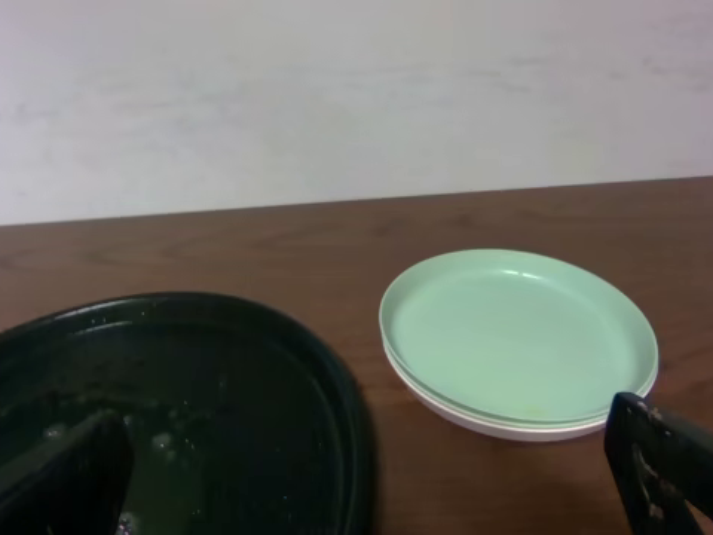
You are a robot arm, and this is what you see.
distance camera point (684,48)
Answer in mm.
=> About 526 mm
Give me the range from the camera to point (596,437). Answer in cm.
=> About 28.7 cm
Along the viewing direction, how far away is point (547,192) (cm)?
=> About 60.3 cm
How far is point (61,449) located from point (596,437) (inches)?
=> About 11.6 in
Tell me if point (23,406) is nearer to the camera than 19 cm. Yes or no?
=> No
